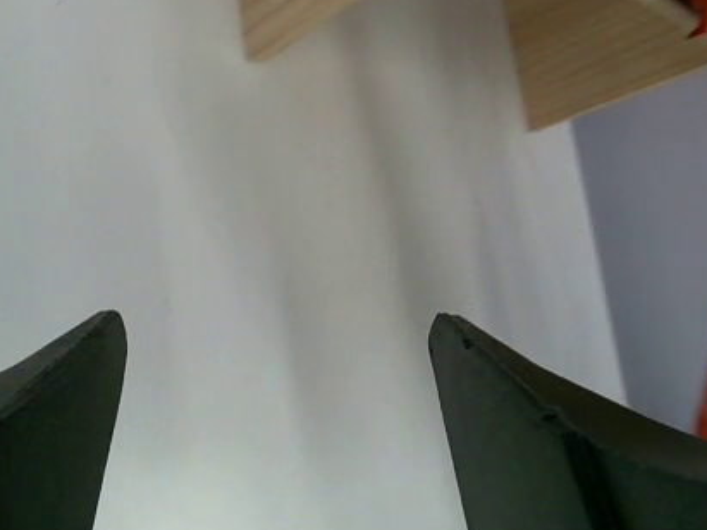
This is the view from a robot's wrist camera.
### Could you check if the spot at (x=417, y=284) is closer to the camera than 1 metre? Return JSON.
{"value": true}

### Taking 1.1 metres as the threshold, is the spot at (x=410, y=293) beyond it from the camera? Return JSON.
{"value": false}

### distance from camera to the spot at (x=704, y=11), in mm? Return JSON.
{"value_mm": 477}

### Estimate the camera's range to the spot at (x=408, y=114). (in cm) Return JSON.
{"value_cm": 60.4}

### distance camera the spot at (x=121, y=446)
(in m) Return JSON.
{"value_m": 0.356}

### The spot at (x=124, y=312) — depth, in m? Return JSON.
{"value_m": 0.372}

